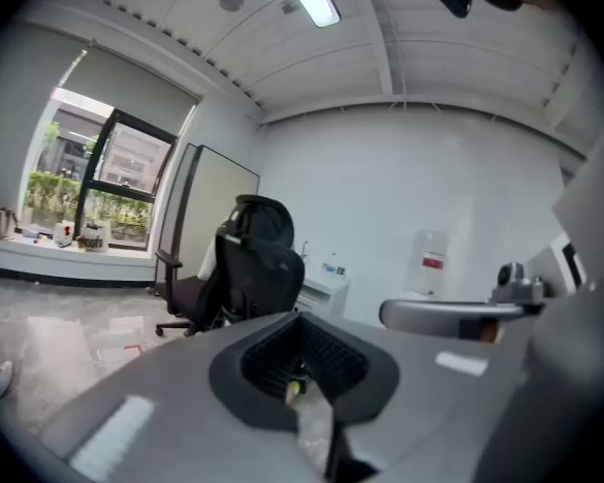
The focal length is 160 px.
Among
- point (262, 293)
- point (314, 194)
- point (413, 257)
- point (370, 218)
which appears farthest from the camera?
point (314, 194)

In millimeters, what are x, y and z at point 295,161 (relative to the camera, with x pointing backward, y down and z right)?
(-1589, -881, -62)

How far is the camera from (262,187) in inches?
68.82

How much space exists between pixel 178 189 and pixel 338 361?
1717 millimetres

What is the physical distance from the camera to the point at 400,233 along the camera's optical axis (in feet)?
3.819

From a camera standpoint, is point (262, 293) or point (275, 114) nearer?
point (262, 293)

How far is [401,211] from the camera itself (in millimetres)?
1169

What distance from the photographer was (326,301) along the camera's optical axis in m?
0.954

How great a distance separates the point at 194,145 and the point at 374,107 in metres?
1.899

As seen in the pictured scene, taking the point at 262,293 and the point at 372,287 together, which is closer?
the point at 262,293

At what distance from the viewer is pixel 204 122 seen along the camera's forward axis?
45.97 inches

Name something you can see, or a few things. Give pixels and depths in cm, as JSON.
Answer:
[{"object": "dispenser", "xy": [430, 266], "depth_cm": 103.1}]

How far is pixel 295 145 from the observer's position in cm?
160.5

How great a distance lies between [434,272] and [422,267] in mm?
111

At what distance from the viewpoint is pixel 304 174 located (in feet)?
5.047

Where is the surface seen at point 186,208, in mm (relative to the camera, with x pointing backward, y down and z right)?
(-1197, -293, -1055)

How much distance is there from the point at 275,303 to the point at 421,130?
184.1 cm

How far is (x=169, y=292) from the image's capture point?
749 millimetres
